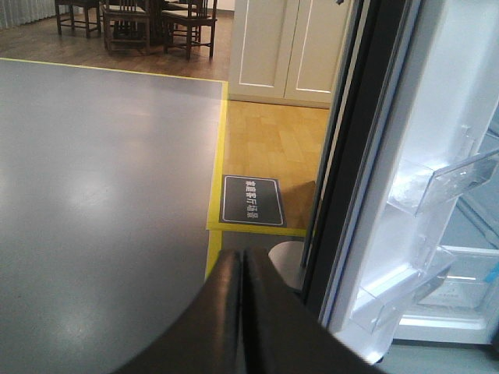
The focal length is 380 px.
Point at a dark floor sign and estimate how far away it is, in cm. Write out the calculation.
Pixel: (252, 200)
Endpoints: (222, 198), (281, 202)
Span in the image = sqrt((281 - 222)**2 + (202 - 198)**2) = 59 px
Real span ~ 29.7 cm
Depth = focal length * real span / span in the image = 380 * 29.7 / 59 = 191.3 cm
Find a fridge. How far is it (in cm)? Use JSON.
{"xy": [401, 253], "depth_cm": 86.2}
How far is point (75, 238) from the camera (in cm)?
154.7
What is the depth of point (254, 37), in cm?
323.9
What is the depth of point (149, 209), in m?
1.77
